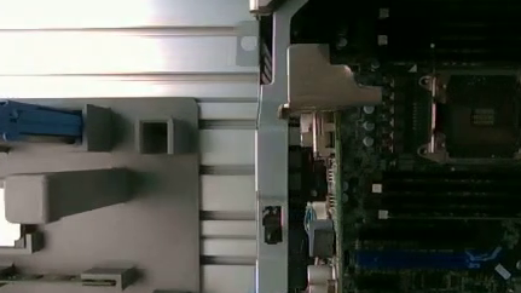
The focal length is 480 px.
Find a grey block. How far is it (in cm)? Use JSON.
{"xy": [38, 199], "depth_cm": 27.6}
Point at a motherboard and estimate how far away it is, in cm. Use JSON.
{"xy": [495, 189], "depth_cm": 38.2}
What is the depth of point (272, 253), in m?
0.247
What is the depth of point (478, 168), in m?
0.383
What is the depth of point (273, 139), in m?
0.243
